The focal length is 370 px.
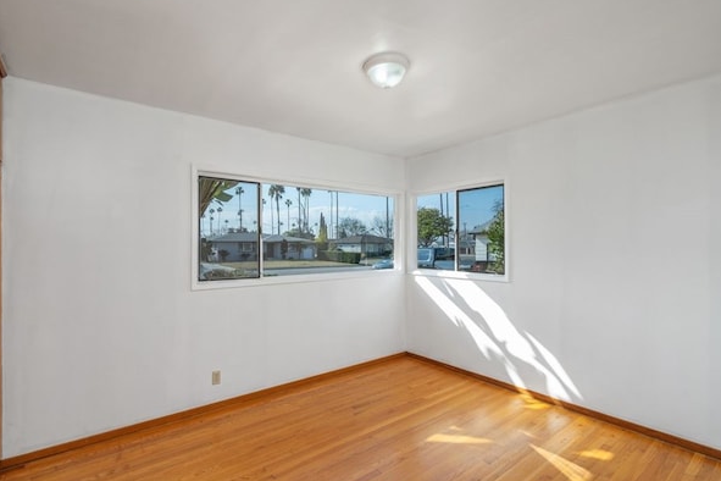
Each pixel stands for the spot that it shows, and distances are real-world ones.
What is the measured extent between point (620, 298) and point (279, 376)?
3.00 m

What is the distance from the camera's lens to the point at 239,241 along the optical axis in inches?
134

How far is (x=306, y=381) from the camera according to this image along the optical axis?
3.71m

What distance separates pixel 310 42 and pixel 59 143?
1.91 metres

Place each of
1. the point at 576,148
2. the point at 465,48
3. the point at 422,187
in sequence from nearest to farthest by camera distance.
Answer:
the point at 465,48 < the point at 576,148 < the point at 422,187

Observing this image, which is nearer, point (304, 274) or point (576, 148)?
point (576, 148)

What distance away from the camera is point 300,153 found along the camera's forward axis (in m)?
3.76

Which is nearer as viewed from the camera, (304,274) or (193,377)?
(193,377)

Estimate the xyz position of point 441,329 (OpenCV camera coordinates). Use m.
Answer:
(0.92, 1.02, 4.26)

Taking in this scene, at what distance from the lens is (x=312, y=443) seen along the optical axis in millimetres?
2592

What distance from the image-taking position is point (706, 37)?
2.07 meters

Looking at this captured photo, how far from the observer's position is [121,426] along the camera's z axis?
8.71ft

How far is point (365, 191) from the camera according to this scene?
14.4ft

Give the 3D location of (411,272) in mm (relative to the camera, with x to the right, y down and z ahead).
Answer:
(639, 410, 4649)

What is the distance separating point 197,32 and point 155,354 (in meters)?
2.32

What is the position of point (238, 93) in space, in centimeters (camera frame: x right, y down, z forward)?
(-90, -107, 266)

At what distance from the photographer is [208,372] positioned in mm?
3076

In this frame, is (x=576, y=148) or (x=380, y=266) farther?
(x=380, y=266)

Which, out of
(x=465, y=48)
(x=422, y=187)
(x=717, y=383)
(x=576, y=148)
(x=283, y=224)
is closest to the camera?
(x=465, y=48)

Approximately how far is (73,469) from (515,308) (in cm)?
364

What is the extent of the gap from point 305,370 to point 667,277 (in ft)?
10.3

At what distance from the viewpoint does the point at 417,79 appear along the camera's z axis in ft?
8.15

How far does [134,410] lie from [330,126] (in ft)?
9.37
